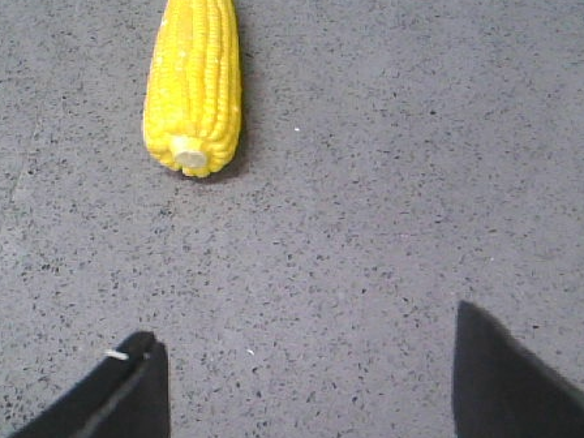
**Question:** How far off is the point at x=356, y=33 from whoever took this picture? Tell me briefly.
**Answer:** The depth is 430 millimetres.

**Question:** Who is nearer to the camera, the point at x=525, y=84 or the point at x=133, y=331? Tell me briefly.
**Answer:** The closer one is the point at x=133, y=331.

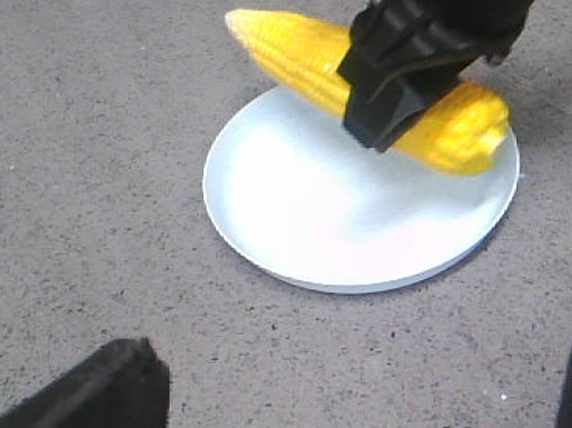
**Question:** How far off is the point at x=426, y=183 from whoever took this picture? Tell me briefly.
**Answer:** The depth is 434 millimetres.

**Question:** Who is nearer to the camera, the point at x=441, y=168 or the point at x=181, y=134? Tell me briefly.
**Answer:** The closer one is the point at x=441, y=168.

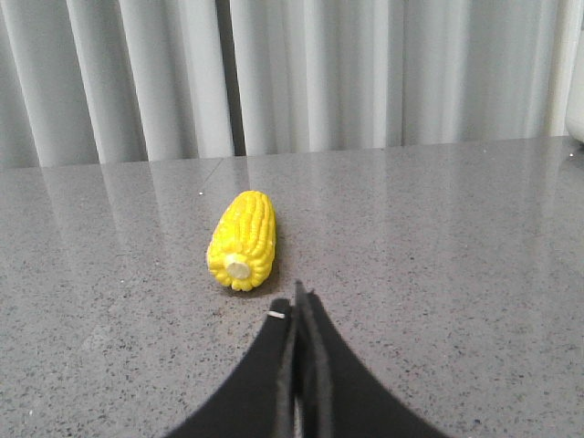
**Question:** How far off is the point at x=123, y=310 from whoever took this picture? Tell me briefly.
**Answer:** The depth is 334 millimetres.

**Question:** Who is nearer to the camera, the point at x=455, y=241 or the point at x=541, y=99? Tell me briefly.
**Answer:** The closer one is the point at x=455, y=241.

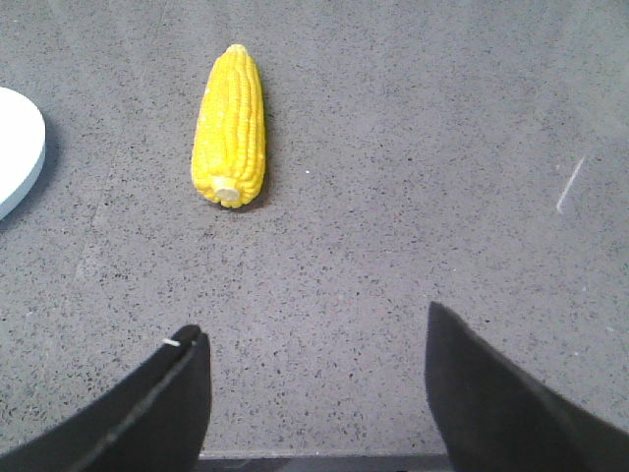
**Question:** How far off is the point at x=565, y=206 from whoever took this picture? Tell me briefly.
**Answer:** The depth is 357 millimetres.

**Question:** Who is nearer to the camera, the point at x=33, y=422 or the point at x=303, y=213? Tell me briefly.
**Answer:** The closer one is the point at x=33, y=422.

